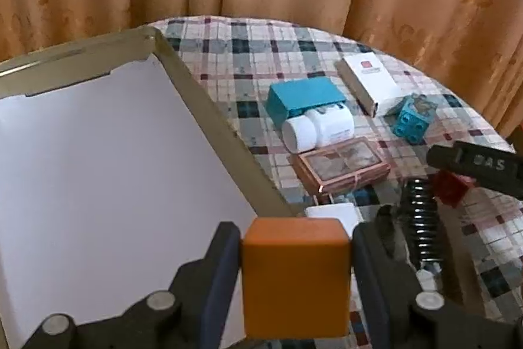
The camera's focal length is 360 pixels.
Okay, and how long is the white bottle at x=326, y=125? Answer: The longest side of the white bottle at x=326, y=125 is approximately 6.3 cm.
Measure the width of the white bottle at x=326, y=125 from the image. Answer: The white bottle at x=326, y=125 is approximately 3.3 cm in width.
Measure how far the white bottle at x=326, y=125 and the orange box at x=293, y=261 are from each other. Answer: The straight-line distance between the white bottle at x=326, y=125 and the orange box at x=293, y=261 is 19.7 cm.
